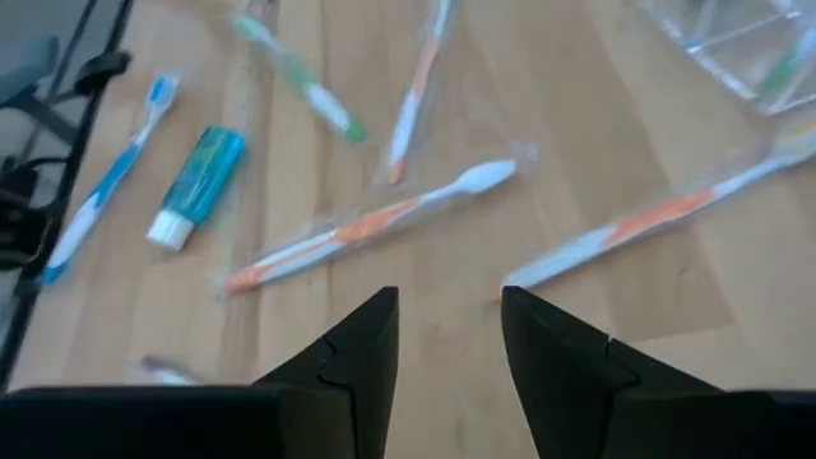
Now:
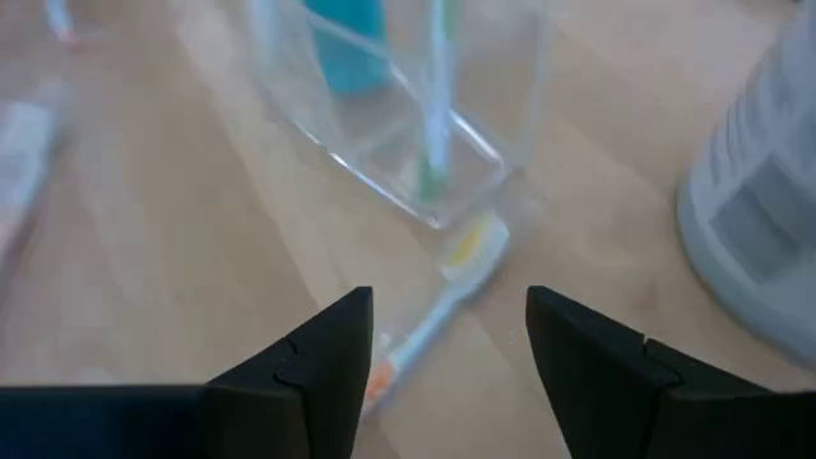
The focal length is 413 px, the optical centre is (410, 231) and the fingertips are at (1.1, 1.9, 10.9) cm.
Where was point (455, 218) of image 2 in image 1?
[798, 105]
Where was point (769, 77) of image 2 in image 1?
out of view
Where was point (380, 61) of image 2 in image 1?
out of view
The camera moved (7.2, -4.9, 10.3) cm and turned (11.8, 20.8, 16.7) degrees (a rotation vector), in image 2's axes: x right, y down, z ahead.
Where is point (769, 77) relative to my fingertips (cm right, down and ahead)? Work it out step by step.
Same point in image 1: out of view, so can't triangulate
Estimated depth ≈ 11.3 cm
Right of the camera ≈ 10.0 cm
Down from the camera ≈ -4.3 cm
From the fingertips = (right, down, depth) − fingertips = (10.0, -4.3, 11.3) − (1.1, 1.9, 10.9) = (8.9, -6.2, 0.4) cm
Between the fingers? no
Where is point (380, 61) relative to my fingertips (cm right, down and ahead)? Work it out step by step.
Same point in image 1: out of view, so can't triangulate
Estimated depth ≈ 20.7 cm
Right of the camera = (x − centre x) × depth ÷ focal length = (380 − 410) × 20.7 ÷ 413 = -1.5 cm
Down from the camera = (y − centre y) × depth ÷ focal length = (61 − 231) × 20.7 ÷ 413 = -8.5 cm
From the fingertips = (right, down, depth) − fingertips = (-1.5, -8.5, 20.7) − (1.1, 1.9, 10.9) = (-2.6, -10.4, 9.8) cm
Between the fingers? no
